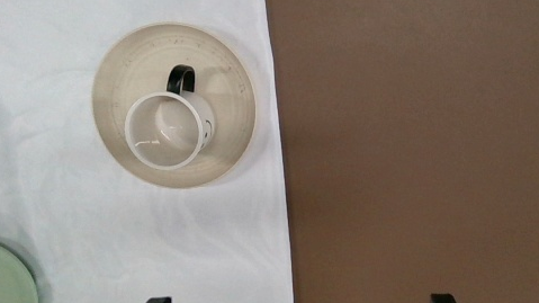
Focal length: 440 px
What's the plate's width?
Something like 8.8 inches.
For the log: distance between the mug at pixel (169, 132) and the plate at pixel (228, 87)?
It's about 4.0 inches.
